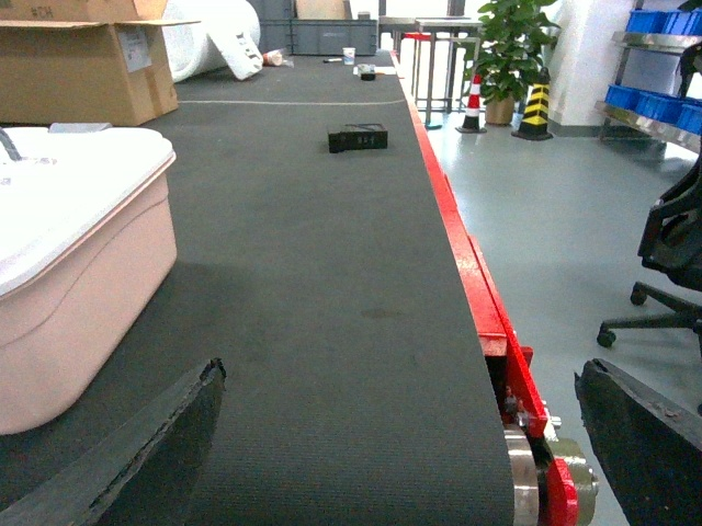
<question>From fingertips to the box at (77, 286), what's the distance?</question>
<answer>About 32.4 cm.</answer>
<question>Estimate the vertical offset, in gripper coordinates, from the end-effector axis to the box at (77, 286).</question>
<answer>Down: 10.7 cm.</answer>
